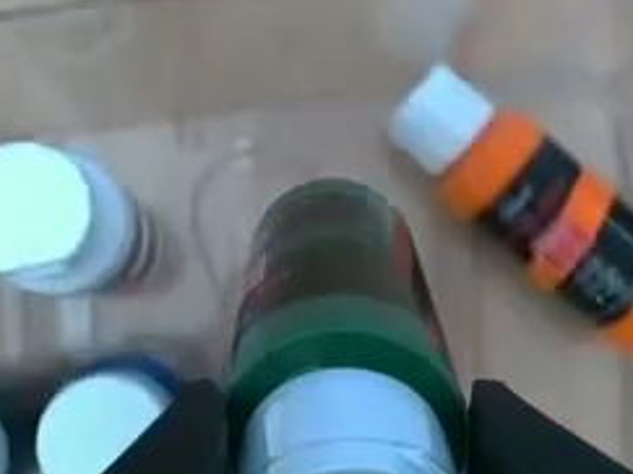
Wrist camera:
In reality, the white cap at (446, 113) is 2.2 centimetres wide.
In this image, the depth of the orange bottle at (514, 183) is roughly 23.6 centimetres.
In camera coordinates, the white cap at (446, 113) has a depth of 24.1 centimetres.
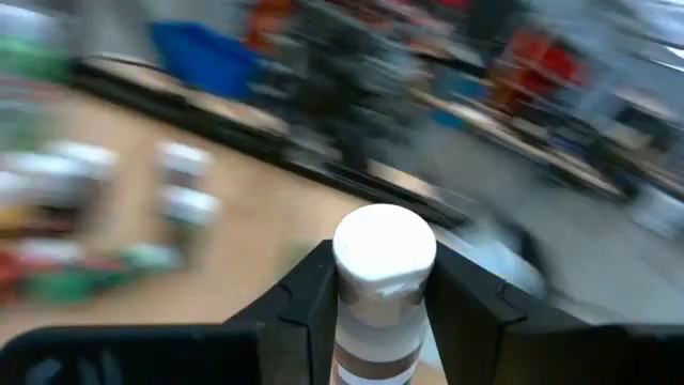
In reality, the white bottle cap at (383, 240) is 2.3 centimetres wide.
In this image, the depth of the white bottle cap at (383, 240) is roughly 8.7 centimetres.
